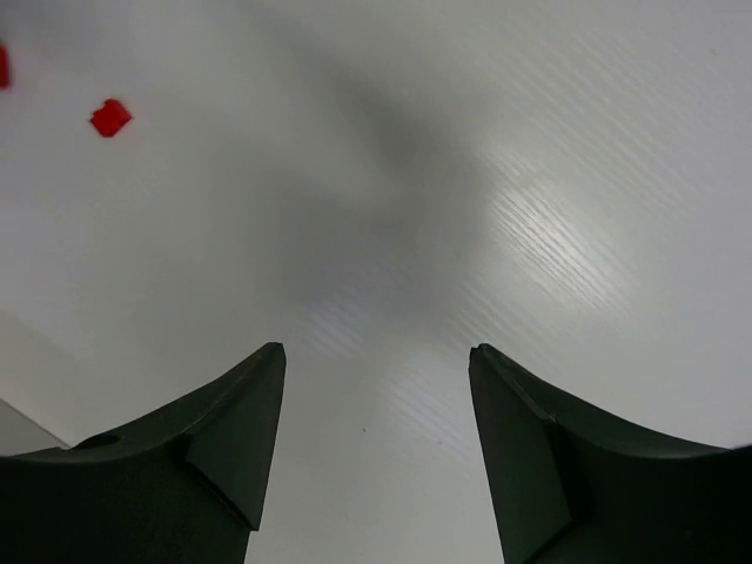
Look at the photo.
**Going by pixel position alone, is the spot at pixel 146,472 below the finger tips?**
Yes.

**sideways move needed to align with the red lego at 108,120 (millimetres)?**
127mm left.

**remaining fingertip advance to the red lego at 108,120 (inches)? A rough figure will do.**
Approximately 5in.

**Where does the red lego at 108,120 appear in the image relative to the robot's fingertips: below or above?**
Above.

